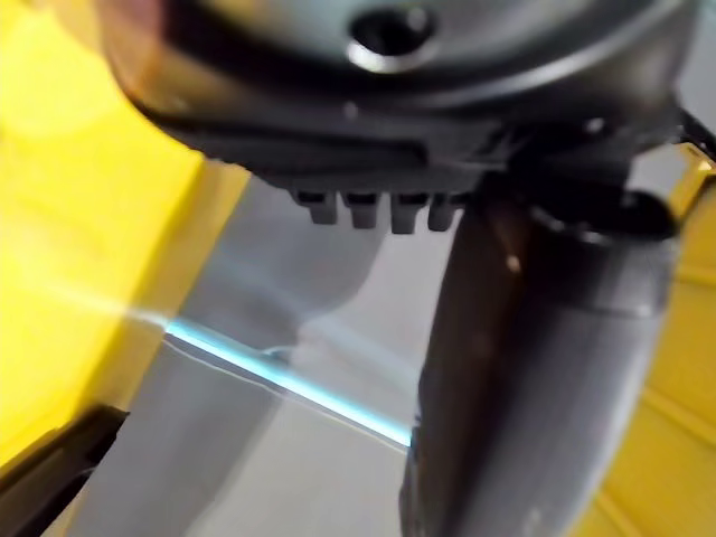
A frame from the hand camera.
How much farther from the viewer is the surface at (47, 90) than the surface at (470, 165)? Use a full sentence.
The front-to-back separation from the surface at (470, 165) back to the surface at (47, 90) is 3.3 in.
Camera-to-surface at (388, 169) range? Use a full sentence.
The z-distance from the camera to the surface at (388, 169) is 2.3 in.
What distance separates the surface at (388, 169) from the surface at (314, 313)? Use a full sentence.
Between the surface at (388, 169) and the surface at (314, 313), the distance is 21.6 in.
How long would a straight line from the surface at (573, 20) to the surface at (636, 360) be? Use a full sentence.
The actual distance between the surface at (573, 20) and the surface at (636, 360) is close to 1.7 in.
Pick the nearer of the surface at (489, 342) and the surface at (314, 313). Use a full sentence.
Weighing the surface at (489, 342) against the surface at (314, 313) for camera distance, the nearer is the surface at (489, 342).
